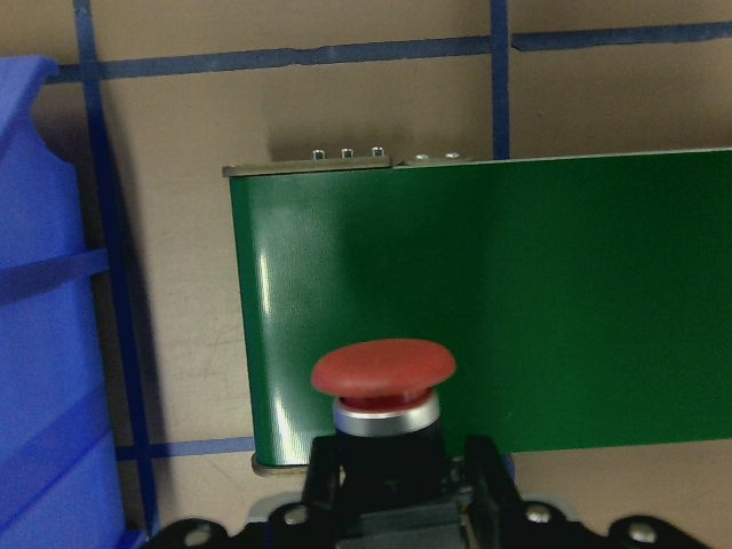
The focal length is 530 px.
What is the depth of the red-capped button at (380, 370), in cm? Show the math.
Real size ≈ 4.3 cm
Endpoints: (313, 370), (454, 370)
Size in pixels = 454 − 313 = 141 px
Distance from the camera = focal length × real size / size in pixels = 530 × 4.3 / 141 = 16.2 cm
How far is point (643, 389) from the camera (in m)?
0.273
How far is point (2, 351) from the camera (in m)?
0.239
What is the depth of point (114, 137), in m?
0.316
